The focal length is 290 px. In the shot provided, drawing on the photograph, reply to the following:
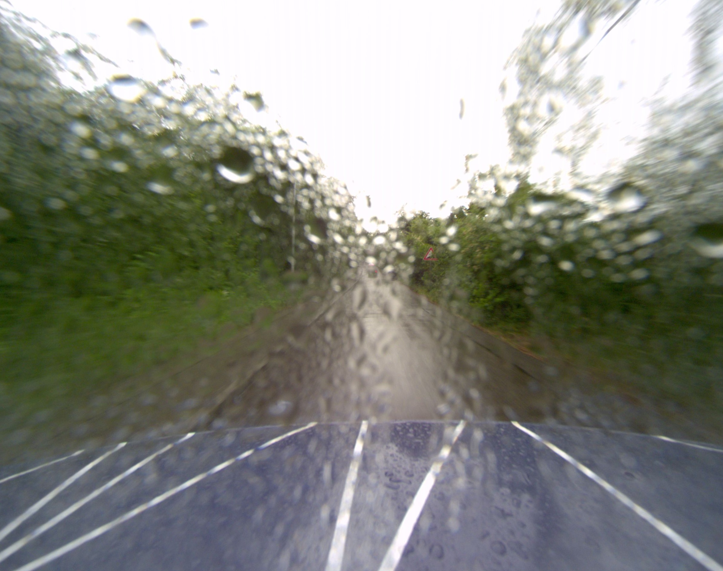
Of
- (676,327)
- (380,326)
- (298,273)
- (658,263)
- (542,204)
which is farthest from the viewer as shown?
(298,273)

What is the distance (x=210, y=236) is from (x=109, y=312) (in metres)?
4.18

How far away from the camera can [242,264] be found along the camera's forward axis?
1149 cm

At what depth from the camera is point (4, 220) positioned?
11.0ft

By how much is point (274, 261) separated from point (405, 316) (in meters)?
7.61

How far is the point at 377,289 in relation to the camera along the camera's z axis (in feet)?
78.4

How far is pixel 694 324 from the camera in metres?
3.17

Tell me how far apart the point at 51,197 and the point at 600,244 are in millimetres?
7393

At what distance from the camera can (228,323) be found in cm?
693

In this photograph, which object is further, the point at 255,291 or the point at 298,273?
the point at 298,273

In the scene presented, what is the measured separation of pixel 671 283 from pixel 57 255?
27.8ft

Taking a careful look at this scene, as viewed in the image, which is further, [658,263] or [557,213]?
[557,213]

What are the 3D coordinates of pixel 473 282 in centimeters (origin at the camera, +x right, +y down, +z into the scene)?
(320, -9, 821)

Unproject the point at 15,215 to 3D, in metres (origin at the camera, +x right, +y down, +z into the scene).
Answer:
(-4.27, -0.87, 3.63)

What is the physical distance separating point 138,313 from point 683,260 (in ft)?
26.0

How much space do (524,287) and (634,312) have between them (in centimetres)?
283

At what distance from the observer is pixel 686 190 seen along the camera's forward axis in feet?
11.9

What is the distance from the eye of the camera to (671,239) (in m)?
3.26

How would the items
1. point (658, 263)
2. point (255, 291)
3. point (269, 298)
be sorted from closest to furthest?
point (658, 263)
point (255, 291)
point (269, 298)

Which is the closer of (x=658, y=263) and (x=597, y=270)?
(x=658, y=263)

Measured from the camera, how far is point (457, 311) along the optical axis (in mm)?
10190

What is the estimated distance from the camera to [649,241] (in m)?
3.57

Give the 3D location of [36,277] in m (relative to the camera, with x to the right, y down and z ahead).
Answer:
(-4.83, -0.13, 4.40)
